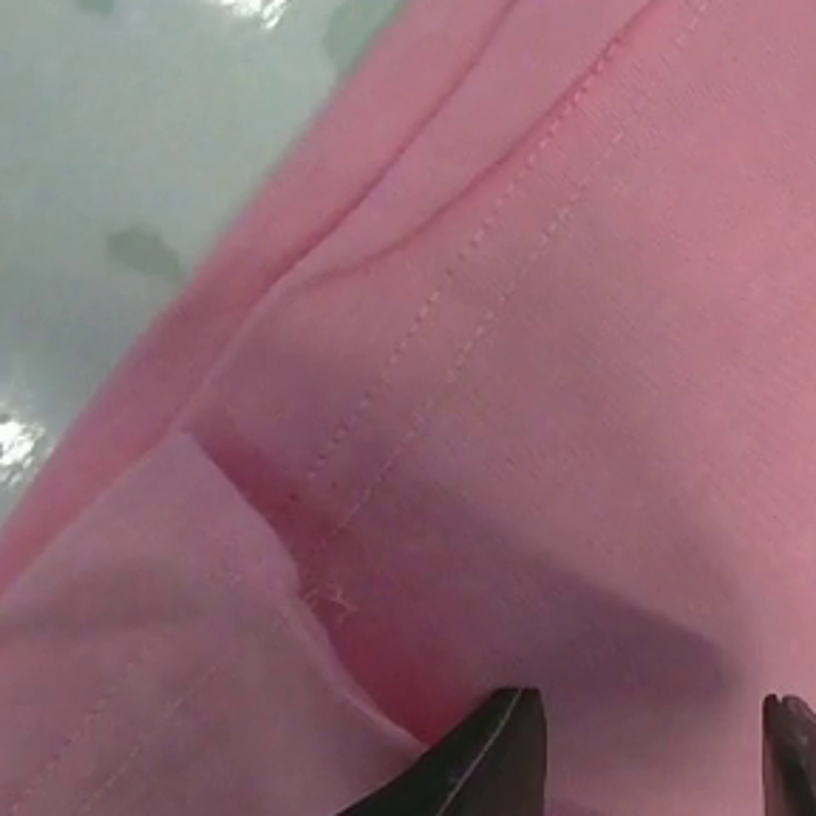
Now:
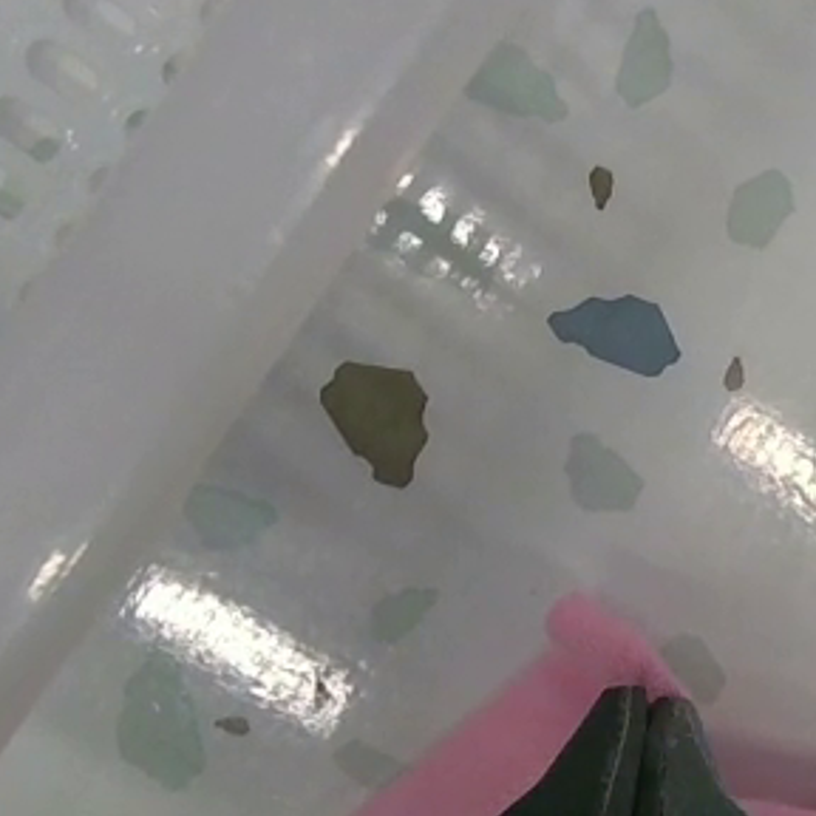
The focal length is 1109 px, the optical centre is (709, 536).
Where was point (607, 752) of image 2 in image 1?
on the gripper
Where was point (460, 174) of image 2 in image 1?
out of view
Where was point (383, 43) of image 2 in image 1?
out of view
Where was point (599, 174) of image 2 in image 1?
out of view
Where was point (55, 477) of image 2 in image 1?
out of view
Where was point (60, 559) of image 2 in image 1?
out of view
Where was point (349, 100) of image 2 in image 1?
out of view
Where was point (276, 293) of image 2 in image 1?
out of view
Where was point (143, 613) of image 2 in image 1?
out of view
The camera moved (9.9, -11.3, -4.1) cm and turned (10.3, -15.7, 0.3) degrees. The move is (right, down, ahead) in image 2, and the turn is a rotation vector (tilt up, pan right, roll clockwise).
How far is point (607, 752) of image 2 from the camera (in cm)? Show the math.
In image 1: it moves with the camera, so can't triangulate
Depth: about 11.7 cm
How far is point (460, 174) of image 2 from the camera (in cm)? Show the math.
In image 1: out of view, so can't triangulate
Depth: about 16.4 cm
